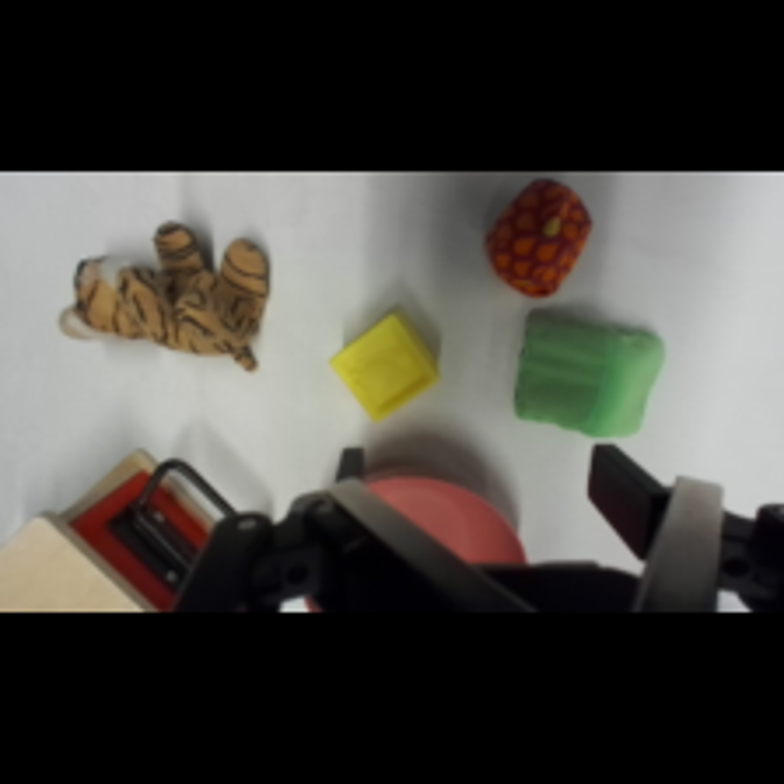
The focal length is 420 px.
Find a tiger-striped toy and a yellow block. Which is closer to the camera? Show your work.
Tiger-striped toy: at (176, 306), depth ≈ 25.5 cm
Yellow block: at (390, 362), depth ≈ 29.0 cm
Compare the depths: 25.5 < 29.0
Closer: tiger-striped toy
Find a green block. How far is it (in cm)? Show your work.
Position in the image: (593, 379)
Edges: (578, 429), (598, 326)
Span in pixels = √((598 − 578)² + (429 − 326)²) = 105 px
True span ≈ 7.2 cm
Depth = focal length × true span / span in pixels = 420 × 7.2 / 105 = 28.8 cm
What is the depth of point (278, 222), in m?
0.316
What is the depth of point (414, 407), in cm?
34.6
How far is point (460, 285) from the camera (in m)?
0.318
